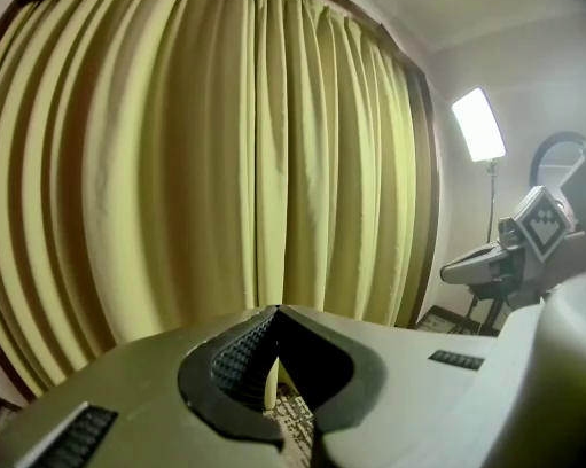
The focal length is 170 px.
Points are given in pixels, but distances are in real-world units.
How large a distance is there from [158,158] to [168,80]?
0.921 ft

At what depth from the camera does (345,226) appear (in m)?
0.824

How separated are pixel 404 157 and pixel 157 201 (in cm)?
132.5

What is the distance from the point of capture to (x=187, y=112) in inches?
15.88

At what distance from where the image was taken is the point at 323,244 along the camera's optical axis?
2.365ft

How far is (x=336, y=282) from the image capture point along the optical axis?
0.868 meters

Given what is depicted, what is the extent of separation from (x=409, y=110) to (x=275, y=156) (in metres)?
1.209

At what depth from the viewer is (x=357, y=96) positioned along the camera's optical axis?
2.329 ft

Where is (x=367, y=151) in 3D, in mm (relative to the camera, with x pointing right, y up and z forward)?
(383, 407, 789)

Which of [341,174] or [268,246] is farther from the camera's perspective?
[341,174]

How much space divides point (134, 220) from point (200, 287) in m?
0.289

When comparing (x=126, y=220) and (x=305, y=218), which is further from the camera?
(x=305, y=218)

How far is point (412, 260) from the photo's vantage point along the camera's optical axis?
1.170m

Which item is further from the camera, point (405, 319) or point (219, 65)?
point (405, 319)

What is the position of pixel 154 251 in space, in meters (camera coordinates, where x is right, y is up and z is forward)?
(-0.419, -0.061, 0.434)

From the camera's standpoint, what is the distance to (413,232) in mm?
1132

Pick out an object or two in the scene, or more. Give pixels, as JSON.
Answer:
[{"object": "bright light panel", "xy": [477, 124]}]

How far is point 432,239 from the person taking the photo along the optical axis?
1.133 metres
